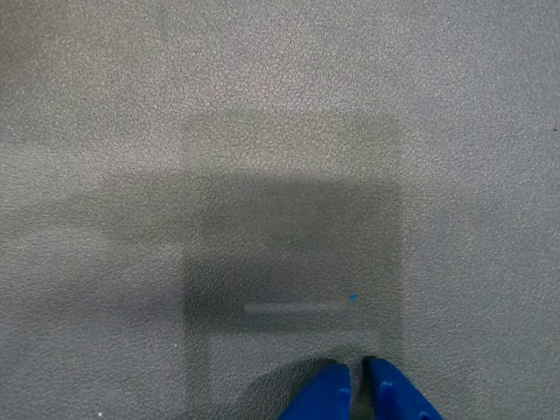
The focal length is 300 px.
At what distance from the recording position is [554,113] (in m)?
0.113

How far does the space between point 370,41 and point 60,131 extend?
0.110 m

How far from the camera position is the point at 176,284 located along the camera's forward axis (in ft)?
0.334

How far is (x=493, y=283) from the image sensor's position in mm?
110

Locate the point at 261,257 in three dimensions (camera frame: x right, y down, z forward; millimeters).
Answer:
(-6, 15, 104)

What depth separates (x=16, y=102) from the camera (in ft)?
0.326

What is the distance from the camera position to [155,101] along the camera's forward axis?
0.335 ft

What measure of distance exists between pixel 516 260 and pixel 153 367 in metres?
0.133

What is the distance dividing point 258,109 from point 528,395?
0.143 m

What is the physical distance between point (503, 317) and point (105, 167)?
0.486ft

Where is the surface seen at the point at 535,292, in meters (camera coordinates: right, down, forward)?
(0.095, 0.029, 0.111)

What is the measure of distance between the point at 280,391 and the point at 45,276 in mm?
87

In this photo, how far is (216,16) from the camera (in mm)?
104

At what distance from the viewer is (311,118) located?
0.347ft

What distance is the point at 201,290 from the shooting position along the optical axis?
0.102 m

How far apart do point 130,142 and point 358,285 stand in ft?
0.299

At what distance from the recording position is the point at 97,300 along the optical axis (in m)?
0.100

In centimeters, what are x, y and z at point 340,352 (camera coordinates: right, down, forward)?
(2.1, 4.7, 10.5)
